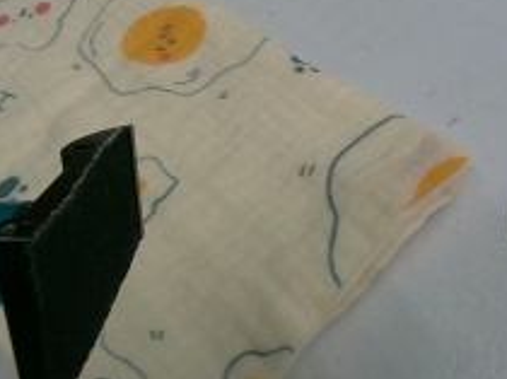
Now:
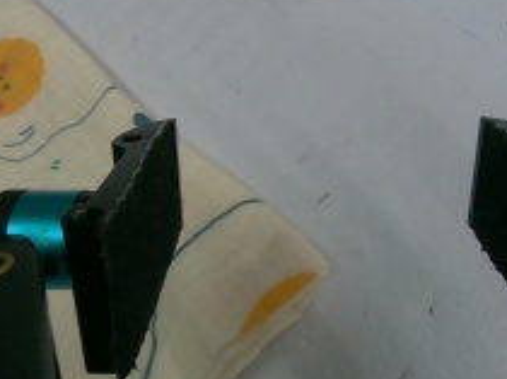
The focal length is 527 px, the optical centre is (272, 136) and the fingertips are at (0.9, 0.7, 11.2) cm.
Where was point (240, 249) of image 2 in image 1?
[398, 147]
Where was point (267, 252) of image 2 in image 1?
[422, 147]
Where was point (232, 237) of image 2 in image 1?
[389, 139]
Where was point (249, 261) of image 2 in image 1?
[408, 153]
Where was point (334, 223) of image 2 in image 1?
[465, 137]
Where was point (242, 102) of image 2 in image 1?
[373, 55]
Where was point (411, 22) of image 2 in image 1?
out of view
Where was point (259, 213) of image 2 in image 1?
[407, 124]
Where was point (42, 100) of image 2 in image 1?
[205, 49]
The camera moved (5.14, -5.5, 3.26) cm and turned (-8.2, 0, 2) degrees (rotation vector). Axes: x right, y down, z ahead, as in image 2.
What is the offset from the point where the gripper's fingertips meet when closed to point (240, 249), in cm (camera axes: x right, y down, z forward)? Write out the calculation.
In image 1: (398, 147)
Lens distortion: small
Without the rotation = (398, 147) rotated by (8.2, 0, -2) degrees = (398, 67)
Disparity in y = 67 - 249 = -182 px
Pixels from centre = 67 - 136 = -69 px
Depth = (focal length * move down - pixels from centre * move ahead) / disparity = (527 * (-5.5) - (-69) * 3.26) / (-182) = (-2898.5 - (-224.94)) / (-182) = -2673.56 / (-182) = 14.7 cm
Right of the camera = (x - centre x) * depth / focal length = (240 - 272) * 14.7 / 527 = -0.9 cm
Down from the camera = (y - centre y) * depth / focal length = (249 - 136) * 14.7 / 527 = 3.2 cm
From the fingertips = (right, down, depth) - fingertips = (-0.9, 3.2, 14.7) - (0.9, 0.7, 11.2) = (-1.8, 2.5, 3.5) cm
Is that point where the fingertips would close? no
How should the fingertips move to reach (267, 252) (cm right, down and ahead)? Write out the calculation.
In image 1: (422, 147)
Lens distortion: small
Without the rotation = (422, 147) rotated by (8.2, 0, -2) degrees = (422, 66)
Disparity in y = 66 - 252 = -186 px
Pixels from centre = 66 - 136 = -70 px
Depth = (focal length * move down - pixels from centre * move ahead) / disparity = (527 * (-5.5) - (-70) * 3.26) / (-186) = (-2898.5 - (-228.2)) / (-186) = -2670.3 / (-186) = 14.4 cm
Right of the camera = (x - centre x) * depth / focal length = (267 - 272) * 14.4 / 527 = -0.1 cm
Down from the camera = (y - centre y) * depth / focal length = (252 - 136) * 14.4 / 527 = 3.2 cm
From the fingertips = (right, down, depth) - fingertips = (-0.1, 3.2, 14.4) - (0.9, 0.7, 11.2) = (-1.0, 2.5, 3.2) cm
Is that point where the fingertips would close? no
